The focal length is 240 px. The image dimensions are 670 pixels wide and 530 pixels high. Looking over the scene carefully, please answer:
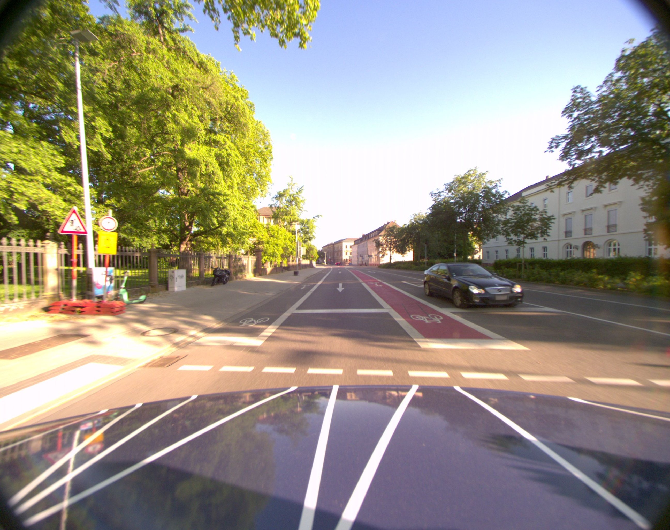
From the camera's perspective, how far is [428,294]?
979 centimetres

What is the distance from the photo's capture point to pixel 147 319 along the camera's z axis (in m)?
6.93

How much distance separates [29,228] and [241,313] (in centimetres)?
2164

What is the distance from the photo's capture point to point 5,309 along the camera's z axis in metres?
6.04

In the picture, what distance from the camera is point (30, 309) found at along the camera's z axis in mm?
6389

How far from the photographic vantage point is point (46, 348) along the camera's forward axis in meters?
4.72

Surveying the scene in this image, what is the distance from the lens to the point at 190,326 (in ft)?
21.4

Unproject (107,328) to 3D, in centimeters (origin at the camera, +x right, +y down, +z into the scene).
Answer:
(-588, 155, 606)

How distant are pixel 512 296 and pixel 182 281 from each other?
44.5 feet

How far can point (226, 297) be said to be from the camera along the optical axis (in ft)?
35.8

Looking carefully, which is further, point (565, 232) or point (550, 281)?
point (565, 232)

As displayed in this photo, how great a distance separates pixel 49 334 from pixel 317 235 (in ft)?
172

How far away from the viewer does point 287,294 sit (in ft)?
42.8

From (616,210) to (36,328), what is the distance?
48.6 m

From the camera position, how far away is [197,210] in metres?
12.8

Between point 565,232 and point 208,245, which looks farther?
point 565,232

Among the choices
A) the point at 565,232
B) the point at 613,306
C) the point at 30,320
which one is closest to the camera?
the point at 30,320

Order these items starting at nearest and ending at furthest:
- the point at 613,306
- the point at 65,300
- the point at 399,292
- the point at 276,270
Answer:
the point at 65,300
the point at 613,306
the point at 399,292
the point at 276,270

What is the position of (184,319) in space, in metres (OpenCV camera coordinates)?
(-4.62, 1.58, 7.19)

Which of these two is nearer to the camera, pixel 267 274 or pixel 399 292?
pixel 399 292

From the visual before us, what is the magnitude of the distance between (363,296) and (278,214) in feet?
166

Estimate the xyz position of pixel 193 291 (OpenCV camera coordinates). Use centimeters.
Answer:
(-744, 123, 1231)

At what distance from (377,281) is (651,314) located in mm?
13119
